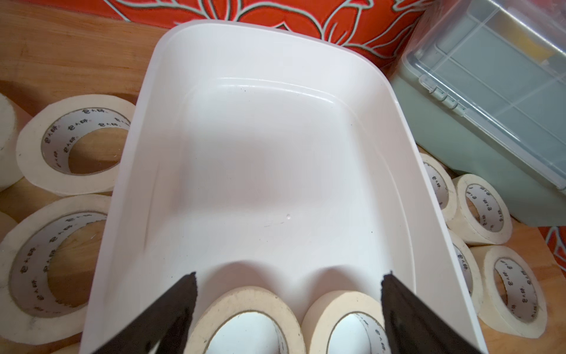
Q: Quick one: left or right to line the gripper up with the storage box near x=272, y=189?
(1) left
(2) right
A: 1
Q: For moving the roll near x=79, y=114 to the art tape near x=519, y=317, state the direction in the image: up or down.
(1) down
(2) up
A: 1
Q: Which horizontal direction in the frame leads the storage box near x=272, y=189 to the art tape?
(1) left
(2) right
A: 2
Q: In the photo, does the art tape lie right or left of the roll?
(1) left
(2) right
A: 2
